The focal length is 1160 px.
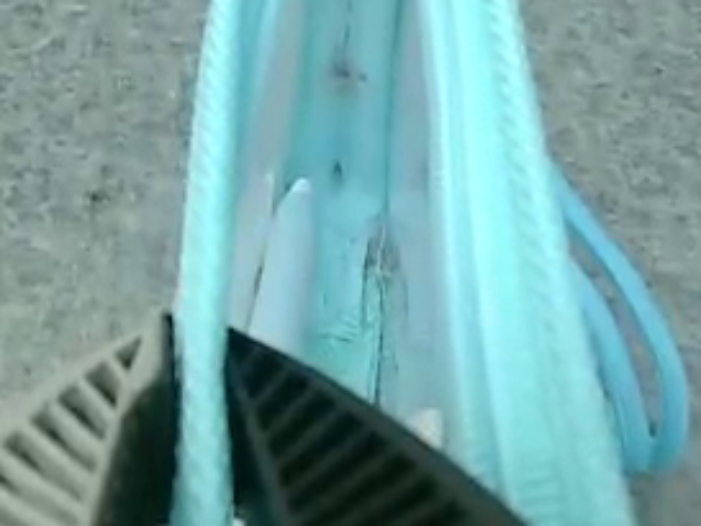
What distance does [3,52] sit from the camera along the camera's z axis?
1.321 ft

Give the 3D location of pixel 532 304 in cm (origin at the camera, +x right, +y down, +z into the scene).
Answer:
(1.9, 0.4, 12.4)

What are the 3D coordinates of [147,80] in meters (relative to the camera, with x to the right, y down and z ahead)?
(-0.072, -0.064, 0.405)

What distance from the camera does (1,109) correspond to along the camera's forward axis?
1.275 ft

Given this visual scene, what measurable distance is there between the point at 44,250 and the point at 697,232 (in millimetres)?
213

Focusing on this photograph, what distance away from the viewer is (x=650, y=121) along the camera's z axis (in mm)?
418

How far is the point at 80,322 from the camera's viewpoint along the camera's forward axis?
0.350m

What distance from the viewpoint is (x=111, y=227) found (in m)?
0.370

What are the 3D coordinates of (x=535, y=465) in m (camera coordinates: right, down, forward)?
(0.018, 0.020, 0.116)

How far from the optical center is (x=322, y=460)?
109mm

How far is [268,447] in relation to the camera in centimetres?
11.1

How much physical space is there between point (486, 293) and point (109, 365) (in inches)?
1.61

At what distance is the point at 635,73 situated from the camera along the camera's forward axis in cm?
43.1

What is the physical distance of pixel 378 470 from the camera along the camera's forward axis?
0.348 ft
